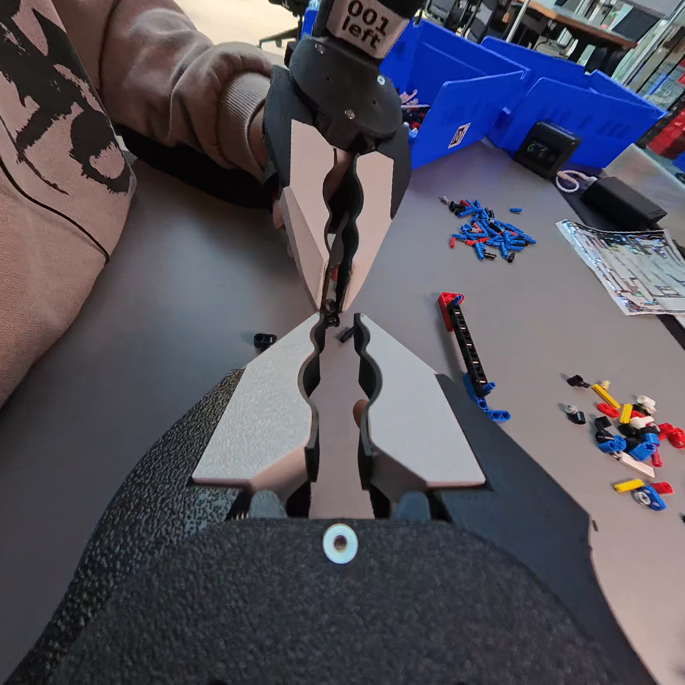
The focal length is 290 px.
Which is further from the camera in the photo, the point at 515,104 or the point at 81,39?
the point at 515,104

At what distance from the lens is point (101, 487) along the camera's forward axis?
0.142m

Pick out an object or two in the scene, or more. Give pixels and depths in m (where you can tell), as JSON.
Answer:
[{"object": "small black pin", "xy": [346, 333]}, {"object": "booklet", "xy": [630, 267], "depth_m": 0.377}]

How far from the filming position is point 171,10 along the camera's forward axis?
0.250m

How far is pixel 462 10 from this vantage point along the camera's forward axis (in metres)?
3.164

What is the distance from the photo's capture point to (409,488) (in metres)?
0.067

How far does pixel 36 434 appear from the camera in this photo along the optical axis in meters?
0.148

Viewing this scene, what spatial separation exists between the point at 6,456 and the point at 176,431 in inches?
5.64

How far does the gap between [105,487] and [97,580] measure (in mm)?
126

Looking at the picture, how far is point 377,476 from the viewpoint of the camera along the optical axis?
0.073m

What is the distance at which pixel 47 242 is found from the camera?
16.4 centimetres

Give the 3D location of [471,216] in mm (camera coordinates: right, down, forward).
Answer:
(165, -161, 368)

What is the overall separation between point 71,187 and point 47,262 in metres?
0.057

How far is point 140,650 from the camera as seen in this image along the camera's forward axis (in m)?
0.039

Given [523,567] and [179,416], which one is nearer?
[523,567]

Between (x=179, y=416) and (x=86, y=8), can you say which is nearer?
(x=179, y=416)

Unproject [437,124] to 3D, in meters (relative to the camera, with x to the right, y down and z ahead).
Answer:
(0.117, -0.267, 0.353)

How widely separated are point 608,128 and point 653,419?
1.870 feet
